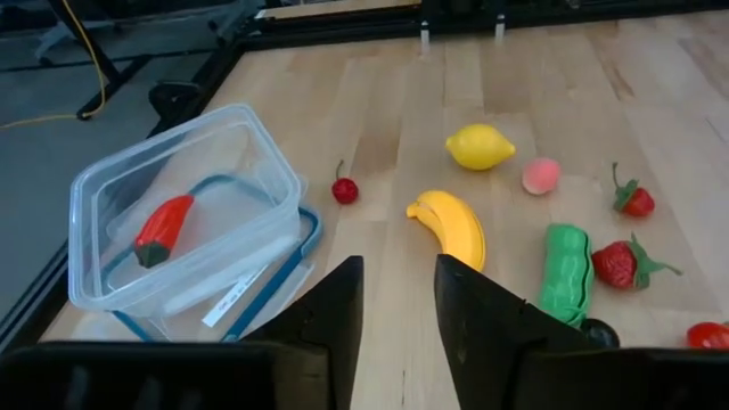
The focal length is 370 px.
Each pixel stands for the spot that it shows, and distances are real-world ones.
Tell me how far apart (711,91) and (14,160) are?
3.024 meters

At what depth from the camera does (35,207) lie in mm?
1823

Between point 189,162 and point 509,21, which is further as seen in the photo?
point 509,21

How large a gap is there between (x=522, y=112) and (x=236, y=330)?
0.363 meters

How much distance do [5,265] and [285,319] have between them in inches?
86.89

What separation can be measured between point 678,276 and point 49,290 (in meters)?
0.519

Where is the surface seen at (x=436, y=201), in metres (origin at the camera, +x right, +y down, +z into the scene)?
(0.057, -0.007, 0.308)

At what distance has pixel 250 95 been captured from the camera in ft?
1.732

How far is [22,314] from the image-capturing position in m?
0.323

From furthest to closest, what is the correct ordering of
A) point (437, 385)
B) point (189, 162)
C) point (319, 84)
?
point (319, 84)
point (189, 162)
point (437, 385)

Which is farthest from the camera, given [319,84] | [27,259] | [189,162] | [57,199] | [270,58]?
[57,199]

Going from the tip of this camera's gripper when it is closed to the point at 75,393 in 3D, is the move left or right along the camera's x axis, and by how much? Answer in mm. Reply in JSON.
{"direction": "left", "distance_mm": 39}

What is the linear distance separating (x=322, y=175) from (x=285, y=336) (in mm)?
337

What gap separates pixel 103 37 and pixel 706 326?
14.058 ft

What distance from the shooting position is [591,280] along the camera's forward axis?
254mm

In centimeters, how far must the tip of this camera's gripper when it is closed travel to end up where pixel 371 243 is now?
21.7

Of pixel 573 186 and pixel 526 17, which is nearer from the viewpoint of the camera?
pixel 573 186

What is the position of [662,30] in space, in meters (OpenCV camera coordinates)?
(0.382, -0.232, 0.474)

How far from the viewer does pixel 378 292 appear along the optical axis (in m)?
0.293

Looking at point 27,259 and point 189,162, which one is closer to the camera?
point 189,162

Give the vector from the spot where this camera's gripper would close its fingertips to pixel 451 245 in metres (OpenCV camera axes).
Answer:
(0.054, 0.009, 0.172)

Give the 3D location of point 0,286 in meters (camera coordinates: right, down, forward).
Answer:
(-1.529, 0.323, 1.524)

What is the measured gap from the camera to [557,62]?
1.519 ft

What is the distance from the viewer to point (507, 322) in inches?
2.60

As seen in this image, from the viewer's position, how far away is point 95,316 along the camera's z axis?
31.6 centimetres

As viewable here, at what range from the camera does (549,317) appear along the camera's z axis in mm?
69

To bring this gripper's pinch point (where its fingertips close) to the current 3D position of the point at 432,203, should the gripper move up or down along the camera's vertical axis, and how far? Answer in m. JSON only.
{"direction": "up", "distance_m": 0.024}
